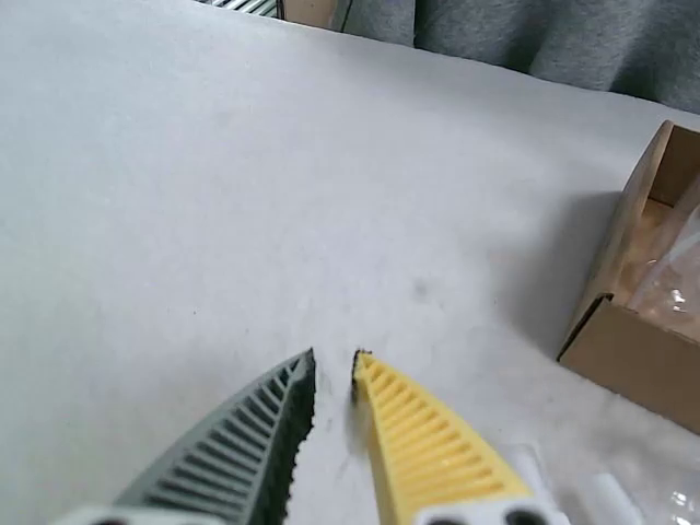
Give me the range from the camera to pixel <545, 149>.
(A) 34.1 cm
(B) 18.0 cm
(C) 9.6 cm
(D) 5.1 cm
A
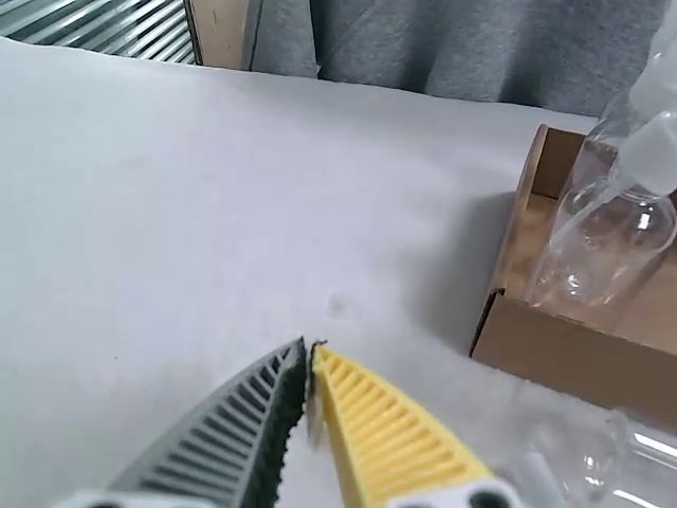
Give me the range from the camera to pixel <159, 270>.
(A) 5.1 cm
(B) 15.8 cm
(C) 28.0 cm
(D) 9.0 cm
C
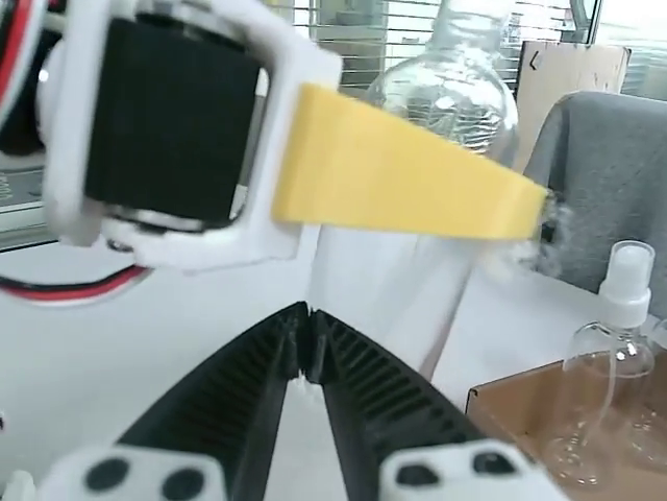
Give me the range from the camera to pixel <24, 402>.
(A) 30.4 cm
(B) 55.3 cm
A
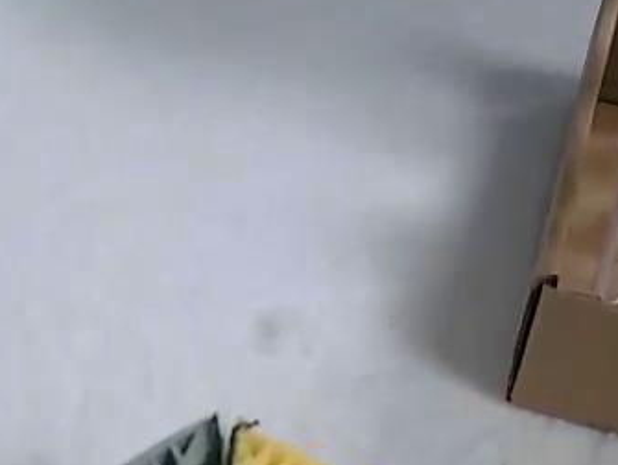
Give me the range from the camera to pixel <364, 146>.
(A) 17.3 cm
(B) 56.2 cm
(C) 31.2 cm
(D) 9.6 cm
C
